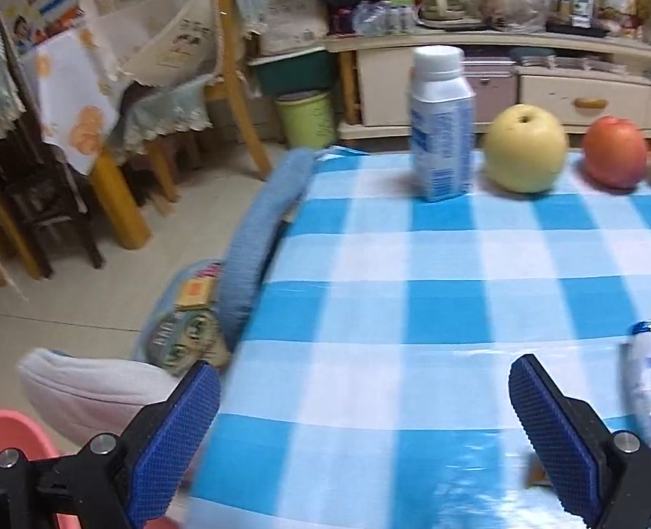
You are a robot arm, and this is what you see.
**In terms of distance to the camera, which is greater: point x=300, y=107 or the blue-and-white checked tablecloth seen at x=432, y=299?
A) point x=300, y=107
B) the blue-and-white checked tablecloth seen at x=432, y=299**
A

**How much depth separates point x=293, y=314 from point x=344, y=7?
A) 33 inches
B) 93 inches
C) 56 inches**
A

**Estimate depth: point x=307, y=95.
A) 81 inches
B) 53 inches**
B

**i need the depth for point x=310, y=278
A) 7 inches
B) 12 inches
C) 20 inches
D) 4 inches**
B

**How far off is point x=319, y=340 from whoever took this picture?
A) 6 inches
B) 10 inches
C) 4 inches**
B

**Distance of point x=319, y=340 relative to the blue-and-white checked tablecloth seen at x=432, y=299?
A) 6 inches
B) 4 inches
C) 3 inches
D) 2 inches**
C

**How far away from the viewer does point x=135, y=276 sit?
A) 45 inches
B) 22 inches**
A

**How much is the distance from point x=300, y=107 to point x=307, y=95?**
2 inches

